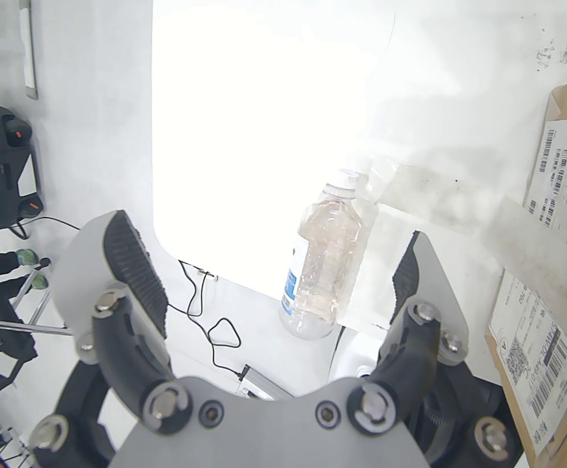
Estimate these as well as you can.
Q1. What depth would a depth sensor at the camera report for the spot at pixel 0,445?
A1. Approximately 374.8 centimeters

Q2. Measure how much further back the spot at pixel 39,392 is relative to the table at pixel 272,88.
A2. Approximately 222.5 centimeters

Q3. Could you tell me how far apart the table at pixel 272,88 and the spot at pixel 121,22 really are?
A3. Approximately 117.2 centimeters

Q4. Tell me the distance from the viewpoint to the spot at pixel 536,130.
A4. Approximately 21.8 centimeters

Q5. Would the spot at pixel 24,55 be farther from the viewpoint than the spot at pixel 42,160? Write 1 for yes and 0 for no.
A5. 0

